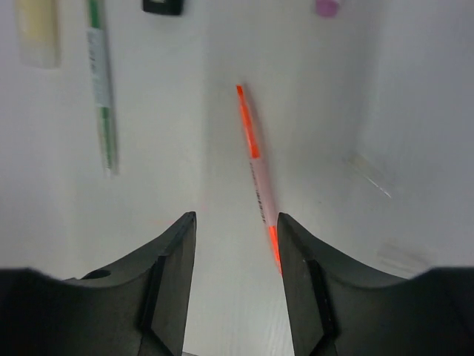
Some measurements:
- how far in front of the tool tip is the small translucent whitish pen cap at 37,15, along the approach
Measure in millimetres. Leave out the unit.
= 119
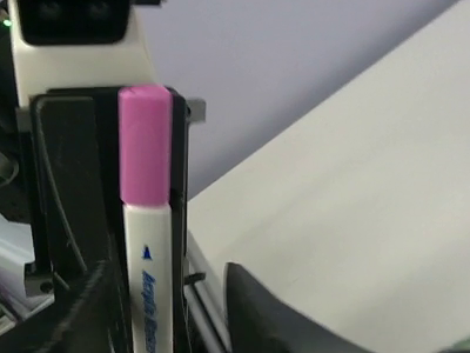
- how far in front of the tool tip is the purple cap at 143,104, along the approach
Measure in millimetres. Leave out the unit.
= 11
